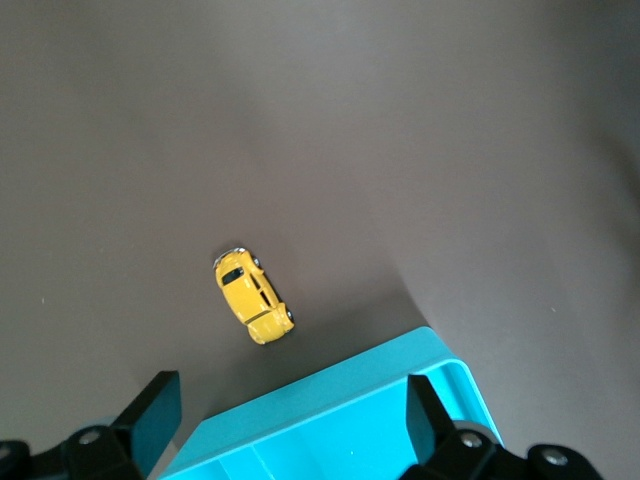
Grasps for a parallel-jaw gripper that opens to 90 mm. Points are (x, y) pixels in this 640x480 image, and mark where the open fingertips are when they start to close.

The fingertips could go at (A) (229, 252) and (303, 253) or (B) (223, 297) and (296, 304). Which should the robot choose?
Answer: B

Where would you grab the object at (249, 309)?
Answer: [[223, 312], [285, 268]]

